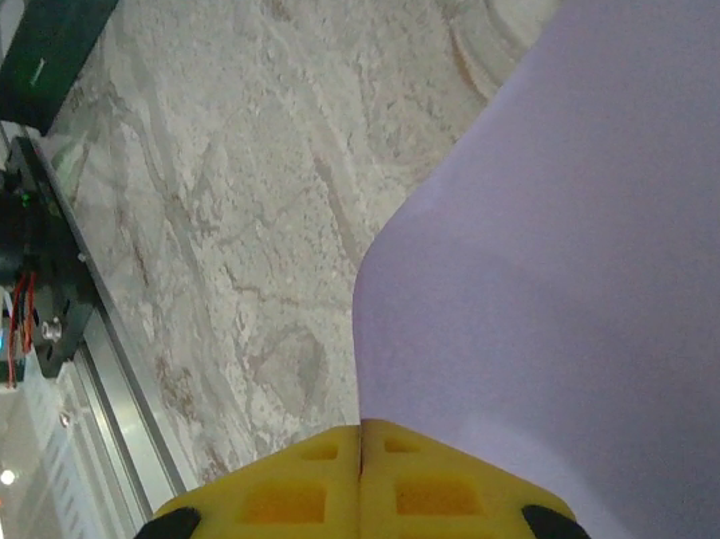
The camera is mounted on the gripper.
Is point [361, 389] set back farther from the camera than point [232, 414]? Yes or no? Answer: No.
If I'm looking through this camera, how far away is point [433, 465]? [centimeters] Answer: Roughly 7.5 cm from the viewpoint.
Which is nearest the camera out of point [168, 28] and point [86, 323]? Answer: It looks like point [168, 28] is nearer.
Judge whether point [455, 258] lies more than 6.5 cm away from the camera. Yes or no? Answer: Yes.
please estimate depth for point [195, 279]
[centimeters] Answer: About 22.2 cm.
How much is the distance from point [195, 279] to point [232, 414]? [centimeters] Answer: It comes to 6.0 cm.
